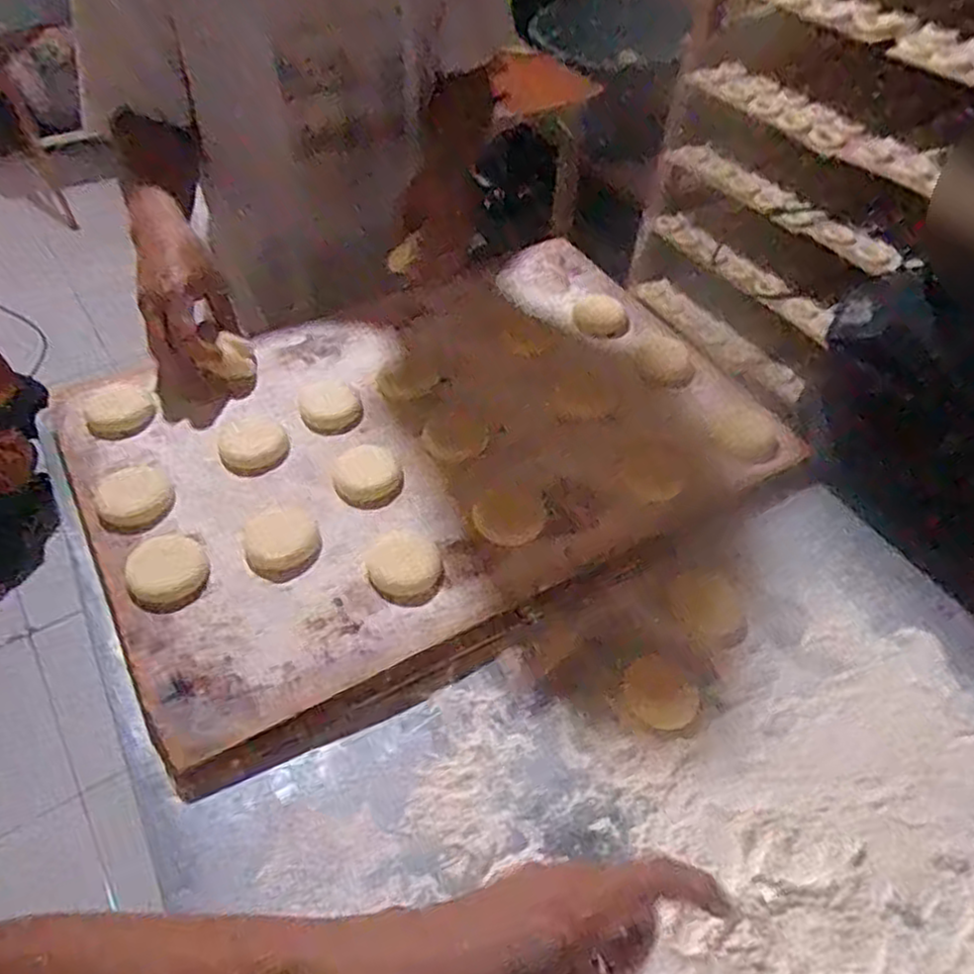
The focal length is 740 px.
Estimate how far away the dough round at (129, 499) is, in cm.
62.8
